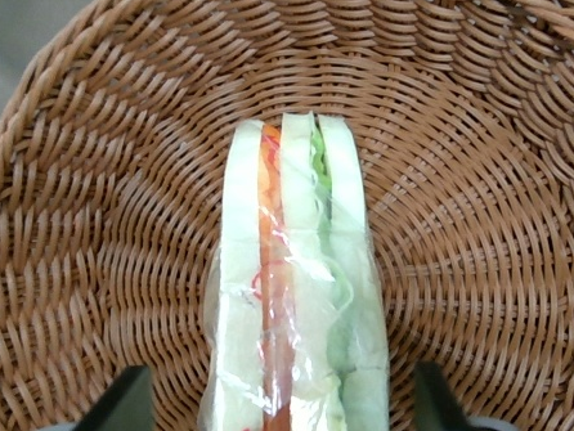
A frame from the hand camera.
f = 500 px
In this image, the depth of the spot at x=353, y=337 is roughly 5.6 in.
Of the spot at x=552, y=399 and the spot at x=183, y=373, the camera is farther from the spot at x=183, y=373.
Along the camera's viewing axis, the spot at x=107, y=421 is 4.3 in out.
